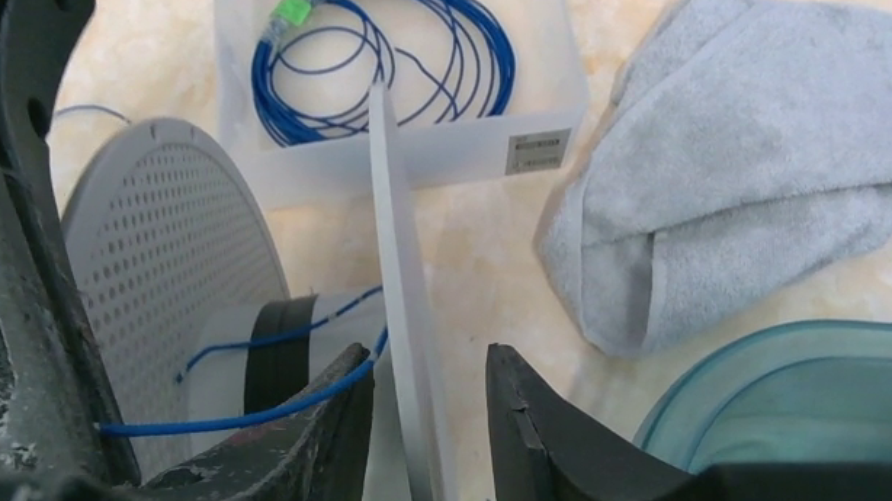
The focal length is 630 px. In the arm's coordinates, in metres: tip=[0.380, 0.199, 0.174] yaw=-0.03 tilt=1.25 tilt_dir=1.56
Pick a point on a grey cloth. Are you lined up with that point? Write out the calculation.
Grey cloth: pixel (801, 106)
Going straight down, the gripper lands at: (449, 439)
Offset right in the picture ≈ 0.167 m
Offset up in the picture ≈ 0.145 m
Picture right, in the arm's axes = (cos(yaw), sin(yaw)) = (cos(-0.03), sin(-0.03)) = (1.000, -0.030)
Picture up, in the arm's axes = (-sin(yaw), cos(yaw)) = (0.030, 1.000)
Move = offset right · picture right + offset up · picture up = 0.167 · (1.000, -0.030) + 0.145 · (0.030, 1.000) = (0.171, 0.140) m
New position = tip + move = (0.380, 0.199) + (0.171, 0.140) = (0.551, 0.339) m
Distance to move = √(0.171² + 0.140²) = 0.221 m
Lined up (within 0.02 m)? 0.221 ≥ 0.02, so no
